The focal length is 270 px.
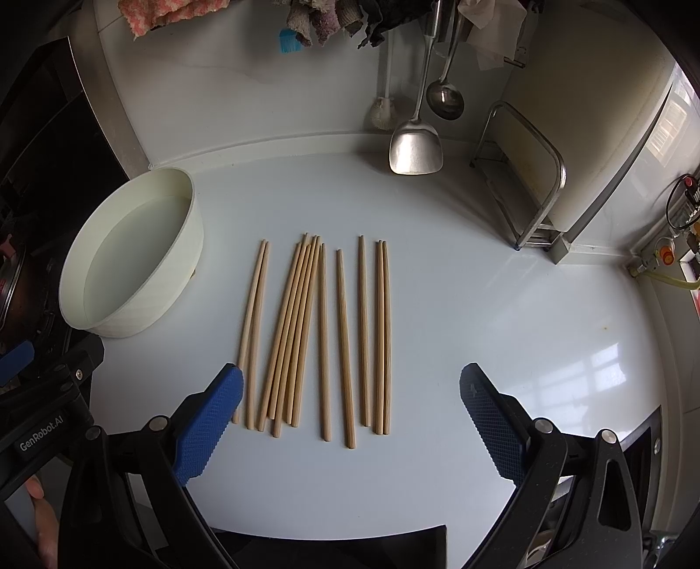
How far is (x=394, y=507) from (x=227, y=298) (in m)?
0.31

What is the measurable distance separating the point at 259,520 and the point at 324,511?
73 millimetres

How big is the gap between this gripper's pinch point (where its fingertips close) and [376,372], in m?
0.16

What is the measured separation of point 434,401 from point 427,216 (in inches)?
10.33

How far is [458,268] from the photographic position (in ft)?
1.12

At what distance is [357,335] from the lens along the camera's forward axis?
298 millimetres

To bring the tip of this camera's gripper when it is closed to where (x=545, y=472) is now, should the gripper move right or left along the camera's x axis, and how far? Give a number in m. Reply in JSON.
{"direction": "right", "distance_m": 0.049}

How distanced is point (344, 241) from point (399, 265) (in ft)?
0.27

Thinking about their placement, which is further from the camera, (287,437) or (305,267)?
(305,267)

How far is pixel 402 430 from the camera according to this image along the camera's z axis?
0.825ft

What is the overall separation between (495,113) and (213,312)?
1.808 feet

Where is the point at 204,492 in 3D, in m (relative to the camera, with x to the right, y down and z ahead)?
(-0.163, 0.216, 0.206)

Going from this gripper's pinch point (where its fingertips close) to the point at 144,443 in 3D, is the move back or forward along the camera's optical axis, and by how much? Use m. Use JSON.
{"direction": "back", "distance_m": 0.076}

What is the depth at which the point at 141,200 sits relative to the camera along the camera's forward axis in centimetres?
35.9

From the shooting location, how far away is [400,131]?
0.36m

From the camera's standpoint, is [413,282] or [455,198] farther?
[455,198]

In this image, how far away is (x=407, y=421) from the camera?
0.838 ft

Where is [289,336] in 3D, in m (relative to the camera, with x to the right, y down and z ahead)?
(-0.068, 0.043, 0.291)

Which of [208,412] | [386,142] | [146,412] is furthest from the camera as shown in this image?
[386,142]

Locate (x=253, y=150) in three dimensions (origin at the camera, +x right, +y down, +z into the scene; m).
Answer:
(-0.184, -0.276, 0.428)

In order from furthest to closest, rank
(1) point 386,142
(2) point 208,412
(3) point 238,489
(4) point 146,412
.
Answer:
1. (1) point 386,142
2. (4) point 146,412
3. (3) point 238,489
4. (2) point 208,412

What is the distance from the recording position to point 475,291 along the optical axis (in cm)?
32.6

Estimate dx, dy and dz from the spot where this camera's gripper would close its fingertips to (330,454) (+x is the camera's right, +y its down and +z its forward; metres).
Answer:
(-0.022, 0.122, 0.109)

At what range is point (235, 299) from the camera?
314 mm

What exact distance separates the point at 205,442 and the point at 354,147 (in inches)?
19.71

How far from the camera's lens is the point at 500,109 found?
327 millimetres

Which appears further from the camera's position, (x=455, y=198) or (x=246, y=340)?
(x=455, y=198)
